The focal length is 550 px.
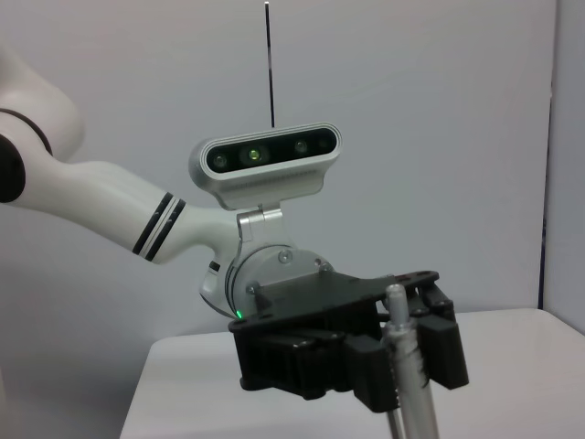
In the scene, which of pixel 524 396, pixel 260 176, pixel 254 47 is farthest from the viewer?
pixel 254 47

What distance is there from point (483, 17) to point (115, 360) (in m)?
0.730

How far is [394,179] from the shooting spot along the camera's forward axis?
0.837 meters

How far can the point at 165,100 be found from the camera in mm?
787

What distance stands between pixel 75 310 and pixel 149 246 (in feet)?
1.293

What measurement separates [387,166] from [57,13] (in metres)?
0.506

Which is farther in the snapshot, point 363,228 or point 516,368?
point 363,228

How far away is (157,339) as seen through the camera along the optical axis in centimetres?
83.3

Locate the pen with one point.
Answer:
[407, 375]

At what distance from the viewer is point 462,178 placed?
32.94 inches

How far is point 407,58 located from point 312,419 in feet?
1.667

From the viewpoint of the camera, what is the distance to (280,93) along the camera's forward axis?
803 mm

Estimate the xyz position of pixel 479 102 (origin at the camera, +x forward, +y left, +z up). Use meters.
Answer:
(0.810, -0.263, 0.171)

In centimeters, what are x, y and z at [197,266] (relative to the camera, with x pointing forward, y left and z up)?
(81.5, 14.8, -6.8)

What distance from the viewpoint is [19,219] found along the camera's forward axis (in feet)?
2.556

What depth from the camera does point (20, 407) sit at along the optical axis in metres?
0.843

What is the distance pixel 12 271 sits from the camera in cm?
79.4

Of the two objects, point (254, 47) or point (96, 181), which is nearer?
point (96, 181)
